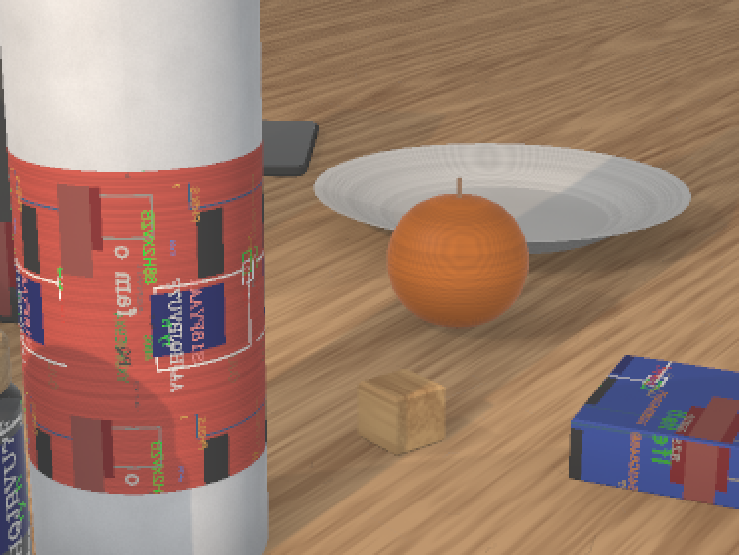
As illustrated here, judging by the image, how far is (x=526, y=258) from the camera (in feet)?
2.695

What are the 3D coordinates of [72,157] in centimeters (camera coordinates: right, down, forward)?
(-9.7, -3.9, 52.6)

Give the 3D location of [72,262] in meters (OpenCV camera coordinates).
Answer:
(-0.099, -0.005, 0.538)

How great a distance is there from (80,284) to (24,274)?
28 mm

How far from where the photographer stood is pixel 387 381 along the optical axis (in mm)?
696

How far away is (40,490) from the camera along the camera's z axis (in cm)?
58.1

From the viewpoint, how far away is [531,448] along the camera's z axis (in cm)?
69.4

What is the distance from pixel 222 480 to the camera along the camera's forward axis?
1.879 feet

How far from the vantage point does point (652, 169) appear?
1.063m

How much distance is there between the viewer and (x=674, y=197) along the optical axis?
1007 mm

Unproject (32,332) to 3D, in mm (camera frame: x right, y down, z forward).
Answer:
(-117, 19, 560)

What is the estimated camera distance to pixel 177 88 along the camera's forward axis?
0.521 meters

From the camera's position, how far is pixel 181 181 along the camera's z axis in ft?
1.741
